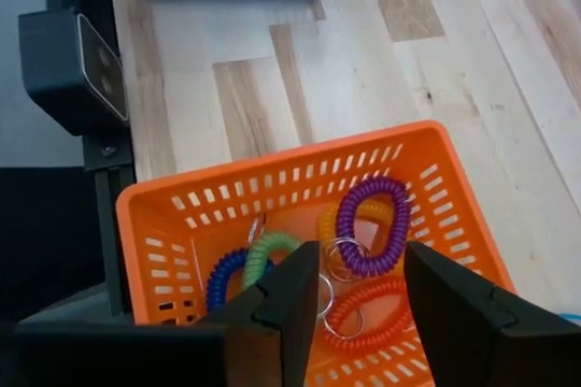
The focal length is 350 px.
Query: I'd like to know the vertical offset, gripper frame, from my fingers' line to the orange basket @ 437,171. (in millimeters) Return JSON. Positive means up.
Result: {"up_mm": 4}
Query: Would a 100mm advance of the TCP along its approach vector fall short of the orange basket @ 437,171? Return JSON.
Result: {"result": false}
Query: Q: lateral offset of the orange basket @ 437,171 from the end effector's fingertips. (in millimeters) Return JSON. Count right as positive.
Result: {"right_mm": 44}
